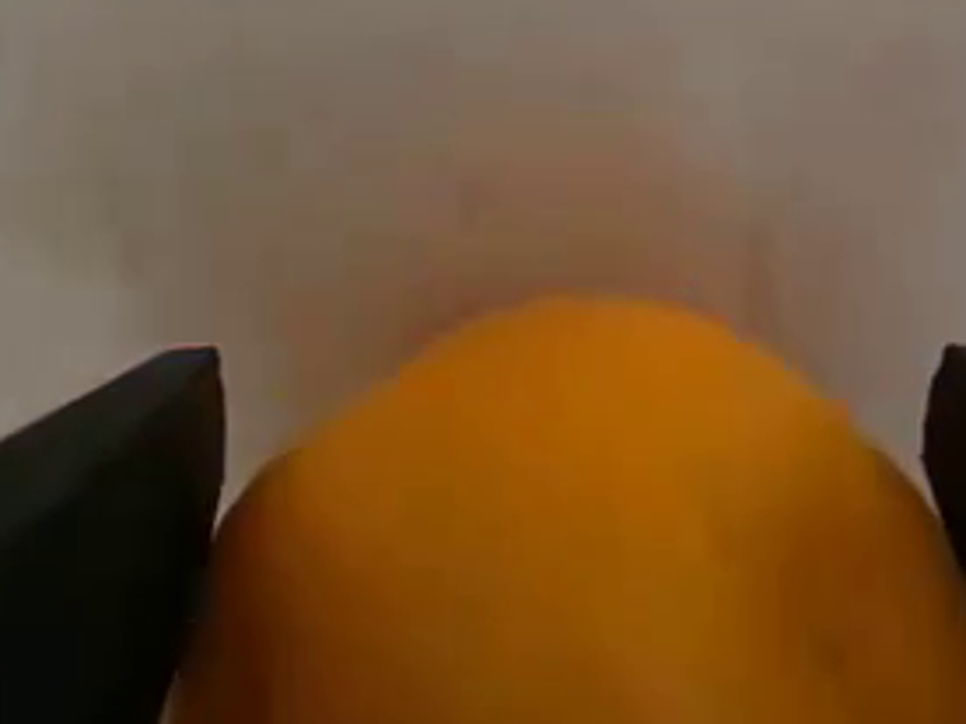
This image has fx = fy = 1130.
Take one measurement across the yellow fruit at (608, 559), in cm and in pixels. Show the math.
Real span ~ 6.0 cm
Edge pixels: (215, 559), (950, 559)
Span in pixels = 950 - 215 = 735 px
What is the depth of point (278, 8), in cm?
11.2
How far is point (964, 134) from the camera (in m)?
0.112
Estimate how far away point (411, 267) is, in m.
0.122
